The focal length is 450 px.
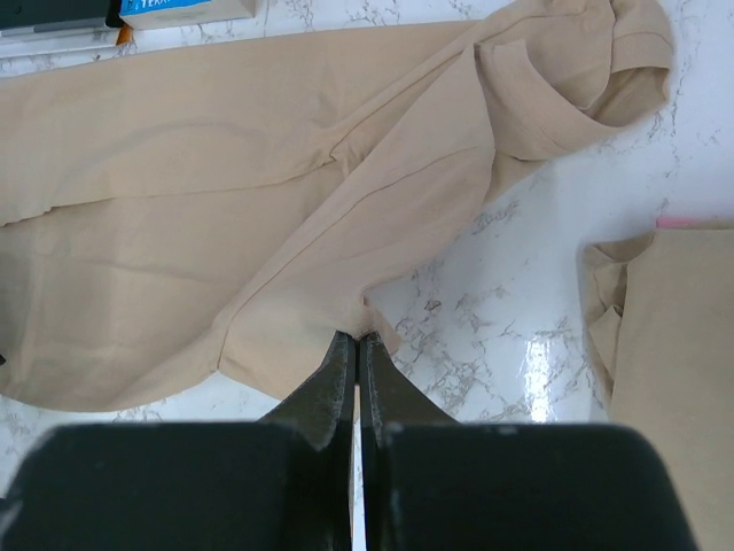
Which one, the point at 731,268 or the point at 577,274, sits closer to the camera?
the point at 731,268

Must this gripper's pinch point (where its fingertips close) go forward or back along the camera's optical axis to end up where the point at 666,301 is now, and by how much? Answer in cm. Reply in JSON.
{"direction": "forward", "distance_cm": 10.7}

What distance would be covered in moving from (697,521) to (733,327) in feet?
0.371

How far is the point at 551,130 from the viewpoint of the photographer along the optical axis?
0.295 m

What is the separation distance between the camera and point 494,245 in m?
0.332

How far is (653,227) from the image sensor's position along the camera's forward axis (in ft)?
0.995

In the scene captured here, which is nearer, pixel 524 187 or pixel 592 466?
pixel 592 466

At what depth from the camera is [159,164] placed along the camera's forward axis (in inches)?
16.23

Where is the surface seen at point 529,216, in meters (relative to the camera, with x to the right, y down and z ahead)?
(0.120, -0.044, 0.326)

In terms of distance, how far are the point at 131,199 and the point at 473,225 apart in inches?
12.52

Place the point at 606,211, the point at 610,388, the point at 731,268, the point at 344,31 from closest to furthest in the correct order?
the point at 731,268 → the point at 610,388 → the point at 606,211 → the point at 344,31

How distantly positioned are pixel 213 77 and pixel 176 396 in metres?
0.289

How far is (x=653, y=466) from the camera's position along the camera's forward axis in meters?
0.032

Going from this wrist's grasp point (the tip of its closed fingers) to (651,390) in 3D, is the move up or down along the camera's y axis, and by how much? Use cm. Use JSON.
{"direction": "down", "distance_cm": 4.6}

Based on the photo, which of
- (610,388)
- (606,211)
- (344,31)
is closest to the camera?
(610,388)

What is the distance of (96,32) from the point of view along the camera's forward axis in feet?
1.385

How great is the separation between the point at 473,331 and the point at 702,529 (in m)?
0.172

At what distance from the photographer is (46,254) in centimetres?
45.2

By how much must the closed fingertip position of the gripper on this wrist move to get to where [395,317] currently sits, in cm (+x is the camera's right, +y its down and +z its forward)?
(2.5, 1.1, 20.1)

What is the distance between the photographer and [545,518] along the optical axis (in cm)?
3.0

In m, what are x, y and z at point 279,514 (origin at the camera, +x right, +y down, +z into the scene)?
(-0.006, 0.018, 0.034)

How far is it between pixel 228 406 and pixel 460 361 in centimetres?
20.2

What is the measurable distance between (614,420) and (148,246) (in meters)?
0.400

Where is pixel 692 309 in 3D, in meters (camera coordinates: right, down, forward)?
(0.186, 0.019, 0.253)

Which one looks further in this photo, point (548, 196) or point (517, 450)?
point (548, 196)

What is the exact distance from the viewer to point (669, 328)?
256 millimetres

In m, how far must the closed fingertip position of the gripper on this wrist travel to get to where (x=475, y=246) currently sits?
0.210
